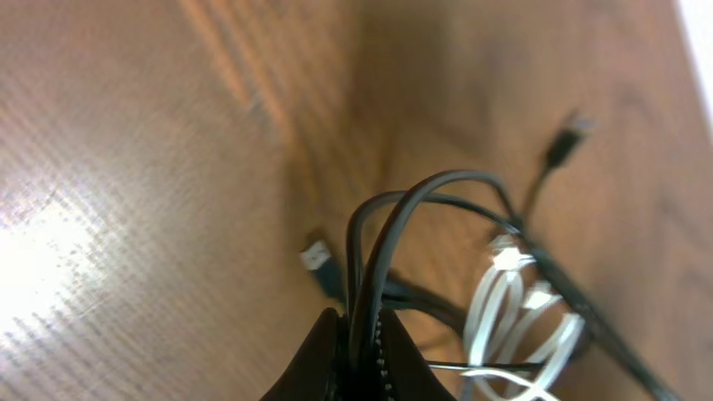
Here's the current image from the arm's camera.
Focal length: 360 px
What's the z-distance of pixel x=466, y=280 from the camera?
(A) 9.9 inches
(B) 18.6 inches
(A) 9.9 inches
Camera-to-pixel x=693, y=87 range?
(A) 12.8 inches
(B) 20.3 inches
(A) 12.8 inches
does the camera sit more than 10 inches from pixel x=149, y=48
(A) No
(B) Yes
(A) No
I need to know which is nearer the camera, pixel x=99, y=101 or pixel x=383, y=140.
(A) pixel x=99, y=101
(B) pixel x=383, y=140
(A) pixel x=99, y=101
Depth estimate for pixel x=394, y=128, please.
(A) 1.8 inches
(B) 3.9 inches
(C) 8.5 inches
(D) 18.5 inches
(C) 8.5 inches
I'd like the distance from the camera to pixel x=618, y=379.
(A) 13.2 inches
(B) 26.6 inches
(A) 13.2 inches
